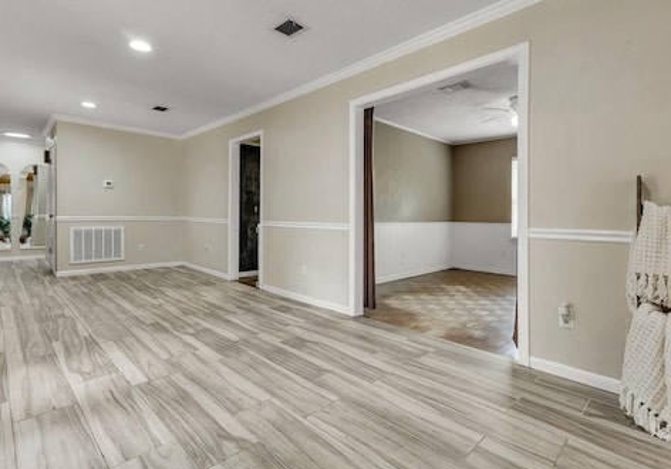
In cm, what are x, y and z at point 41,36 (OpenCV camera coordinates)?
(-247, -169, 295)

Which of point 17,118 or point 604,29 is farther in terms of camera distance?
point 17,118

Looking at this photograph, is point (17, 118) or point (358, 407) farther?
point (17, 118)

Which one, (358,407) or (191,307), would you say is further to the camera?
(191,307)

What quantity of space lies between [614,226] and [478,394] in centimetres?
127

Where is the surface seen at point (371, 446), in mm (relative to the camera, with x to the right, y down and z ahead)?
(170, 936, 1575)

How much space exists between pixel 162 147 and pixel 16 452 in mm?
6049

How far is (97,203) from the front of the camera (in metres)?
6.08

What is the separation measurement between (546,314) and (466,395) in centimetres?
79

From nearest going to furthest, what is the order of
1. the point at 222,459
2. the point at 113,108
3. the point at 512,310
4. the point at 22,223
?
the point at 222,459, the point at 512,310, the point at 113,108, the point at 22,223

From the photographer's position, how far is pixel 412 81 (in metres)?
2.92

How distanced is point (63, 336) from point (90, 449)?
1885 mm

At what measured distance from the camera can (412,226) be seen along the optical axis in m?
5.89

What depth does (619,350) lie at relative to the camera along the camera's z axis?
1.93 metres

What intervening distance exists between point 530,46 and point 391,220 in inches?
141

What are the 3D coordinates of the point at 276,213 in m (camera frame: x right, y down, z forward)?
(-0.75, -0.29, 4.54)

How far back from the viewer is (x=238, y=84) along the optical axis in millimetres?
3972

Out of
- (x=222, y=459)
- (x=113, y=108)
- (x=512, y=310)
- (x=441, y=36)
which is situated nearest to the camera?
(x=222, y=459)

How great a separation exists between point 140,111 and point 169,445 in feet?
16.6

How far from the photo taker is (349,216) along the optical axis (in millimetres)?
3544

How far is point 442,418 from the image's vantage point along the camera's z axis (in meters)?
1.77

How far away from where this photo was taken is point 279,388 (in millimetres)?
2104

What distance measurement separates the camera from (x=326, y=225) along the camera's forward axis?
12.5ft
